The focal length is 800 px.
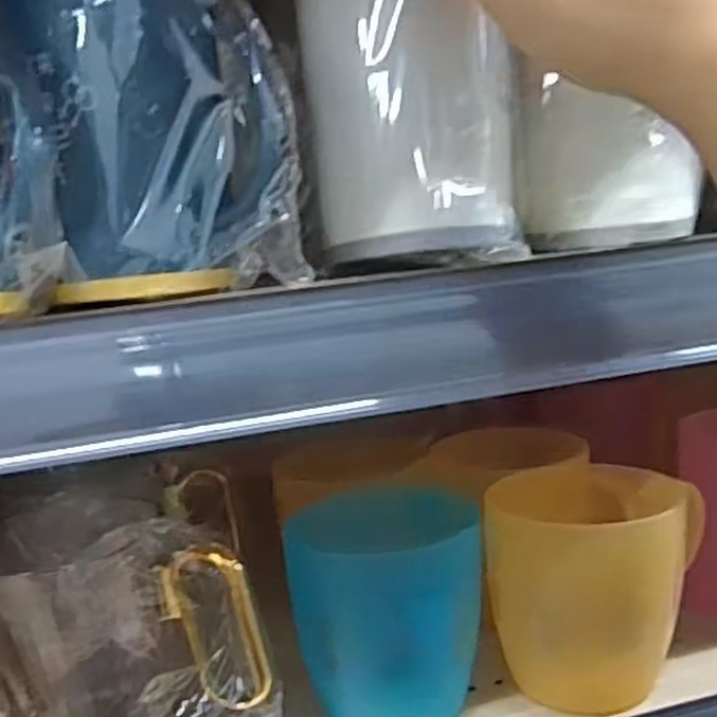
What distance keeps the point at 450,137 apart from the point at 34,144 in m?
0.141

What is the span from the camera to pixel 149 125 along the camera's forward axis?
0.293 m

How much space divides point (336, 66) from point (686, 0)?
14.4 centimetres

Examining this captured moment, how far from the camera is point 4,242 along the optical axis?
0.267 m

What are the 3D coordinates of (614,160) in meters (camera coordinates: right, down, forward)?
(0.097, -0.072, 0.330)

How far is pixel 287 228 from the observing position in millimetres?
298

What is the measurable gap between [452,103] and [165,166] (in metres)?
0.104

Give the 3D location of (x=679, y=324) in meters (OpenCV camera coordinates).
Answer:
(0.112, -0.009, 0.291)

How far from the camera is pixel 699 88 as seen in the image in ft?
0.688

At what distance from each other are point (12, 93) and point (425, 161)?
13.6 cm

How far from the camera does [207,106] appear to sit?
296 mm

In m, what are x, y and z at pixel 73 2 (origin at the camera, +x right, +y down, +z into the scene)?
(-0.093, -0.111, 0.286)

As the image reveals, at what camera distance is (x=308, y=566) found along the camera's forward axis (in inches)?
13.02

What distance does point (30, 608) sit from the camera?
0.964 feet

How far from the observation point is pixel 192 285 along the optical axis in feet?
0.966

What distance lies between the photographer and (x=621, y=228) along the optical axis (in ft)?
1.091
